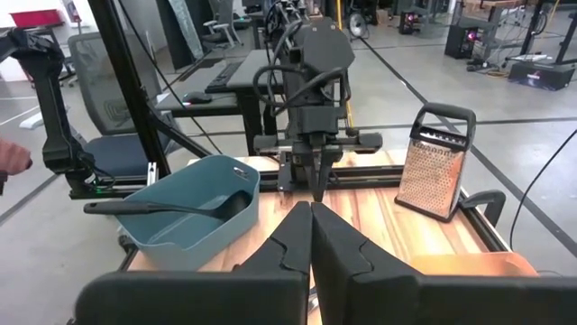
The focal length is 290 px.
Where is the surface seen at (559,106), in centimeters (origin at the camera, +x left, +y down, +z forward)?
(-288.1, -60.4, 305.2)

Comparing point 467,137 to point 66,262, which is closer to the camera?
point 467,137

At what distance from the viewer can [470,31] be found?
4544mm

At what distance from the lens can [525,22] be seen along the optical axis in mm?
4273

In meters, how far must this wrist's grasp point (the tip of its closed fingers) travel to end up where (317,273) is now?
0.025

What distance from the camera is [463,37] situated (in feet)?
15.164

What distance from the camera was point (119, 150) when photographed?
1756mm

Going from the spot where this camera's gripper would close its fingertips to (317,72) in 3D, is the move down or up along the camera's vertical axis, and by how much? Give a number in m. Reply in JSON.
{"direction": "up", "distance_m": 0.137}

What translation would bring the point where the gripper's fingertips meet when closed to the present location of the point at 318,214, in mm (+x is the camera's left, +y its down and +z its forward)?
(0, -3, -16)

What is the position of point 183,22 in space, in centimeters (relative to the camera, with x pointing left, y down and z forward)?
(165.9, -229.5, 469.2)

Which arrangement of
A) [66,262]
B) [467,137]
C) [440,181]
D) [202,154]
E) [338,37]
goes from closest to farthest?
1. [338,37]
2. [467,137]
3. [440,181]
4. [202,154]
5. [66,262]

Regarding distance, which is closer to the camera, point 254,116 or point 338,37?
point 338,37

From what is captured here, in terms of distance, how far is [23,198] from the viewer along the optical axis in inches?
92.64

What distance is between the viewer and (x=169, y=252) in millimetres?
498

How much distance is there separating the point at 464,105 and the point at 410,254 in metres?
3.362

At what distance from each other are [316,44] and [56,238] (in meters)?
2.285

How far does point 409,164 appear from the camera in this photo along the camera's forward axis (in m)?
0.645

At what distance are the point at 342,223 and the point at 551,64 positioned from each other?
4950 millimetres

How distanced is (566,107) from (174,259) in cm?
406.9

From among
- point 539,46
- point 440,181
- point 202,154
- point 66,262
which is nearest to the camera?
point 440,181

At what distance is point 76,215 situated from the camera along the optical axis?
210.8cm

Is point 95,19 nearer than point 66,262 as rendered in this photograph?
Yes

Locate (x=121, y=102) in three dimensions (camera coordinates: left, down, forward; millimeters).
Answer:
(1068, -401, 1881)

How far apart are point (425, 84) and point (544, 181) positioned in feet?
7.446

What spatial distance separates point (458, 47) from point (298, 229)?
5.768 m

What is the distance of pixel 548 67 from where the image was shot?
351.3cm

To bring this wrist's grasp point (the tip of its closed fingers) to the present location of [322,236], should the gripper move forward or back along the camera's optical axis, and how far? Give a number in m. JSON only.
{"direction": "back", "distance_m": 0.027}
